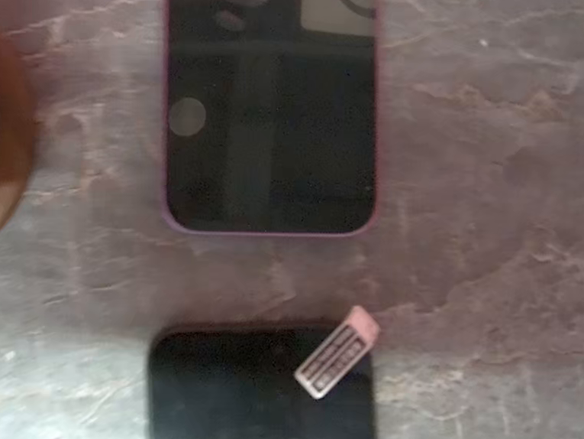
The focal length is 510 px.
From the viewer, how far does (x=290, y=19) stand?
17.7cm

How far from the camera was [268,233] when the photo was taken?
0.573 feet

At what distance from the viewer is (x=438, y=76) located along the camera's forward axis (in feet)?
0.649

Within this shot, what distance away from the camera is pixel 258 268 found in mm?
181

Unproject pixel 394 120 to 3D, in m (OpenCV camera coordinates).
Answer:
(0.031, -0.032, 0.194)

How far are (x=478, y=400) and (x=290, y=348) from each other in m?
0.065

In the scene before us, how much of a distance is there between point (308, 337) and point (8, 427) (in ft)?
0.340

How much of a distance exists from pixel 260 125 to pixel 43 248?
8.3cm

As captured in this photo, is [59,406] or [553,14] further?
[553,14]

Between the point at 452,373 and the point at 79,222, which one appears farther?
the point at 452,373

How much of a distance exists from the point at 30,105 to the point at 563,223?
182mm

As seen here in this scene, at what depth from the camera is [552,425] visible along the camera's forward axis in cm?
20.3

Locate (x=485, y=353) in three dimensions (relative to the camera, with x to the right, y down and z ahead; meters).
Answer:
(0.058, 0.040, 0.198)

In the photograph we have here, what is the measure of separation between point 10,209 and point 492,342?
16.5 centimetres

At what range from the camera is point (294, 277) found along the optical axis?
184 millimetres

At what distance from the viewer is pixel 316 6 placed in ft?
0.588

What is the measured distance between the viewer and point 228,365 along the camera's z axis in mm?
168

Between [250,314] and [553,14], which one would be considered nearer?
[250,314]

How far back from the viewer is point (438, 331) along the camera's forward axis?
0.195 metres

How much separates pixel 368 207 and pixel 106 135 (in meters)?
0.089

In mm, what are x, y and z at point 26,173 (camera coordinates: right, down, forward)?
(-89, -14, 158)
